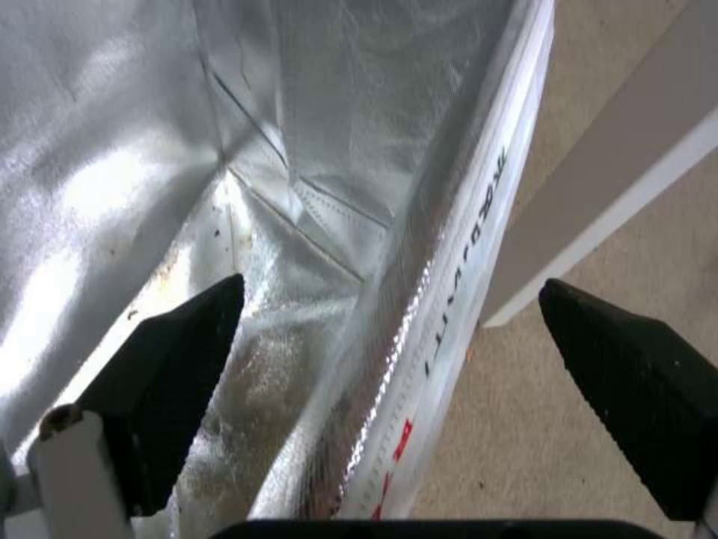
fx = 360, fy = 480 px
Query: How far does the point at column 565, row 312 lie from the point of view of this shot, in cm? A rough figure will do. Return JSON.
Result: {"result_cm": 10}
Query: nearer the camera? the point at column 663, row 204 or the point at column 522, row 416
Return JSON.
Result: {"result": "point at column 522, row 416"}
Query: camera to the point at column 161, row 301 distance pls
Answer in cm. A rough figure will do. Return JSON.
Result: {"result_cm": 33}
